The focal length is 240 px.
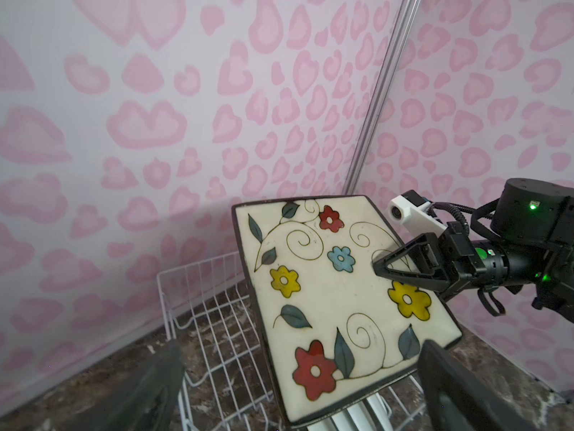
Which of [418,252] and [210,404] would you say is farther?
[210,404]

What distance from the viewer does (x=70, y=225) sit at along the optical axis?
35.1 cm

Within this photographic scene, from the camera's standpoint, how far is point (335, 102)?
0.608m

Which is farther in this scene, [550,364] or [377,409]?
[550,364]

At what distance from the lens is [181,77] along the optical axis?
357 mm

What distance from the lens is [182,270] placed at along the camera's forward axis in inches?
20.64

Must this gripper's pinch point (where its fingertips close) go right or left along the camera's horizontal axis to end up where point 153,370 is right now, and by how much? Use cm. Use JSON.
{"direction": "left", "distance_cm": 4.6}

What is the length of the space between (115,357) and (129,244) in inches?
7.97

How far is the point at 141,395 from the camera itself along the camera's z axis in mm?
70

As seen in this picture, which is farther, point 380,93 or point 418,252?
point 380,93

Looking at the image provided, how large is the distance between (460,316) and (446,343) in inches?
24.13

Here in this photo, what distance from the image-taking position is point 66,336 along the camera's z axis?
0.421 metres

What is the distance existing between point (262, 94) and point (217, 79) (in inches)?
3.64

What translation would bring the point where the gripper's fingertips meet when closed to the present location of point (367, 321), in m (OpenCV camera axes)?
(0.077, 0.051, 0.147)

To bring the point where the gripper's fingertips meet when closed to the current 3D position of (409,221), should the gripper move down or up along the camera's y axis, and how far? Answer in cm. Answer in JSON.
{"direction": "up", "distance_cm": 4.2}

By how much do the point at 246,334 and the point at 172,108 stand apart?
42.5cm

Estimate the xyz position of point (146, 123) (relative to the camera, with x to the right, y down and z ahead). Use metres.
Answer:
(-0.199, -0.123, 0.354)

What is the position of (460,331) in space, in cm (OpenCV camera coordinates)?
(19.0, 11.8, 25.2)

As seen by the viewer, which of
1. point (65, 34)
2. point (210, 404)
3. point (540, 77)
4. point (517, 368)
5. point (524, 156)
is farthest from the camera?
point (517, 368)

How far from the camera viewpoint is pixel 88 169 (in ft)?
1.099

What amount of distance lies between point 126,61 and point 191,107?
0.305 feet

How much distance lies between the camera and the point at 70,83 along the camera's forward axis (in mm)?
286

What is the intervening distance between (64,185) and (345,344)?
38.5cm

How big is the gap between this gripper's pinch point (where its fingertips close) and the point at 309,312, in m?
0.147

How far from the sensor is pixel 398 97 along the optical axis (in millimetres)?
671

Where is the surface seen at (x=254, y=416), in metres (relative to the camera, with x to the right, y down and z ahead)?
(-0.053, 0.320, 0.414)

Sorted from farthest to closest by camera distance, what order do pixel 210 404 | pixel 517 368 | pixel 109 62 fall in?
pixel 517 368
pixel 210 404
pixel 109 62
